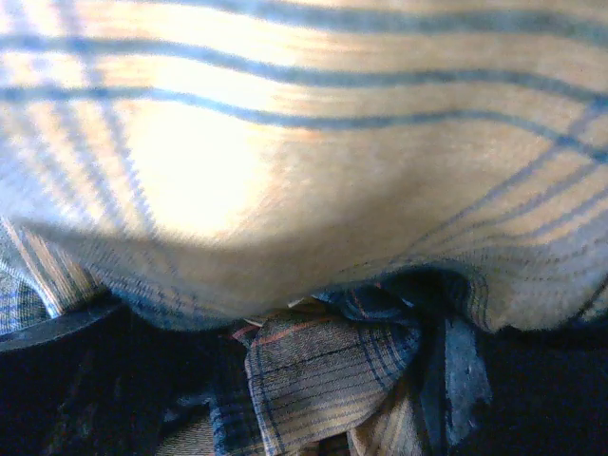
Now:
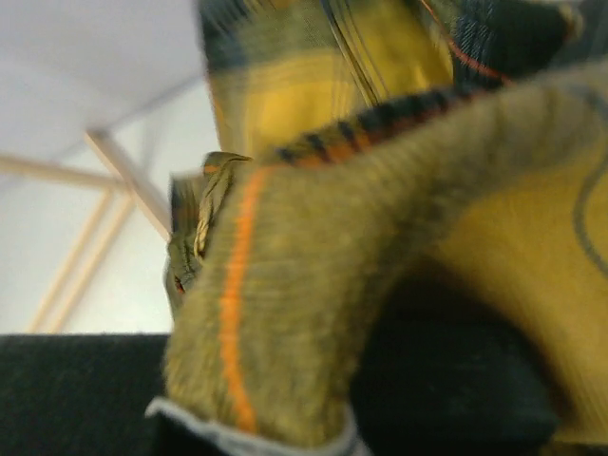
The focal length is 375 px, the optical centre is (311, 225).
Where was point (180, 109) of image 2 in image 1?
out of view
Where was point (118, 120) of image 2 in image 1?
out of view
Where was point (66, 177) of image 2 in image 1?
out of view
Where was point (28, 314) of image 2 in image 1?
out of view
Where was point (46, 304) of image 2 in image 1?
out of view
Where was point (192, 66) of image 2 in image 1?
out of view
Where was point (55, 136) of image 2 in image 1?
out of view
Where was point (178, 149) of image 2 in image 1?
out of view
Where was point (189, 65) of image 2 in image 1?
out of view
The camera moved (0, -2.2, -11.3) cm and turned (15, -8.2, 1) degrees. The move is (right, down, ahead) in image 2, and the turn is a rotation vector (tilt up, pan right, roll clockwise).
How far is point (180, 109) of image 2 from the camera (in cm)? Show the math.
In image 1: out of view, so can't triangulate
Estimated depth ≈ 49.9 cm
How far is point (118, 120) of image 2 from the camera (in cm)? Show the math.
In image 1: out of view, so can't triangulate
Estimated depth ≈ 54.2 cm
